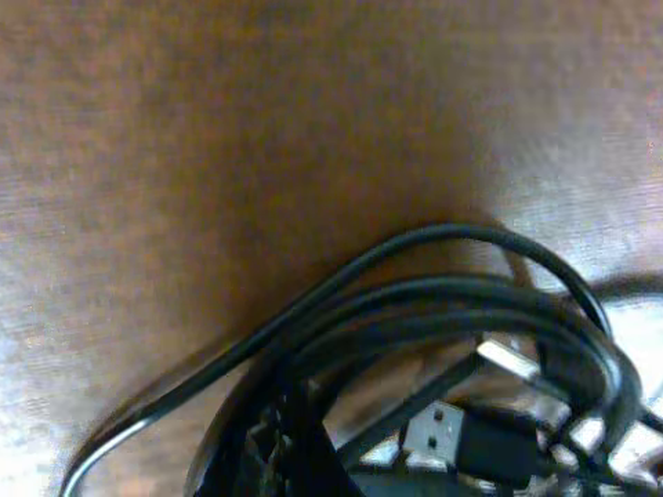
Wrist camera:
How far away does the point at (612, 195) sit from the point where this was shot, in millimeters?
106
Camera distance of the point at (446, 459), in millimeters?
104
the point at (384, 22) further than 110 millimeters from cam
No
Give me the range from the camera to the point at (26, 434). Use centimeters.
8.1
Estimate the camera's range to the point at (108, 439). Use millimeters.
87
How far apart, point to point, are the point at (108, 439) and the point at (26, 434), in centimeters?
1.5
